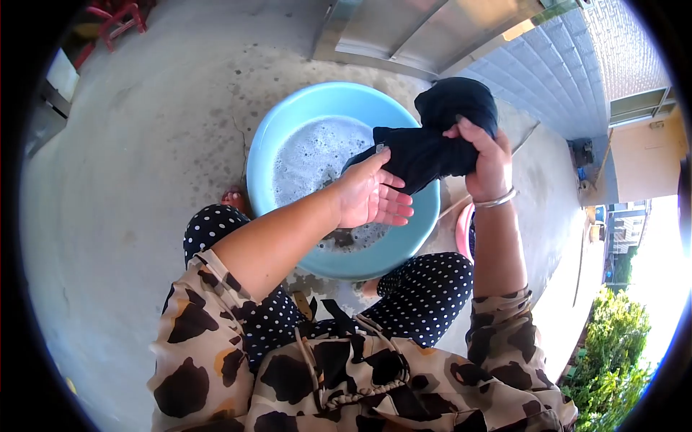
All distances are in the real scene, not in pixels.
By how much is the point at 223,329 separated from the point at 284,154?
56.4 cm

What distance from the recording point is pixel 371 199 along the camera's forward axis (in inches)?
12.37

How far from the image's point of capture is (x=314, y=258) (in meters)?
0.634

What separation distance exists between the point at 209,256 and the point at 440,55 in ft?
3.845

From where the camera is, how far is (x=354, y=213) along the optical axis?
0.948 ft

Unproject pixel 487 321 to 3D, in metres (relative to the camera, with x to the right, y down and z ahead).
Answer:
(0.177, 0.154, 0.239)

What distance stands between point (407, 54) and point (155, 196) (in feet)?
3.801

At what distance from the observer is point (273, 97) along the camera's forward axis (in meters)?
0.689

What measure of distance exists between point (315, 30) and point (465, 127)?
34.12 inches

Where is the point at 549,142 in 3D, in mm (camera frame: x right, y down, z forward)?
(1955, -688, 1560)

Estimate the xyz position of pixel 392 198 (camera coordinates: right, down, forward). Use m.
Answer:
(0.051, -0.017, 0.338)

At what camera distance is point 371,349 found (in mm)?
206

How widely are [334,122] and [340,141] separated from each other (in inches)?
2.97

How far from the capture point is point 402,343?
8.13 inches

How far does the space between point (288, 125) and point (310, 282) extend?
49.9cm

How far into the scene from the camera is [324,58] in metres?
0.752

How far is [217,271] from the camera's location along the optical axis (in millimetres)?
175

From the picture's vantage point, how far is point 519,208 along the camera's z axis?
3.617 feet
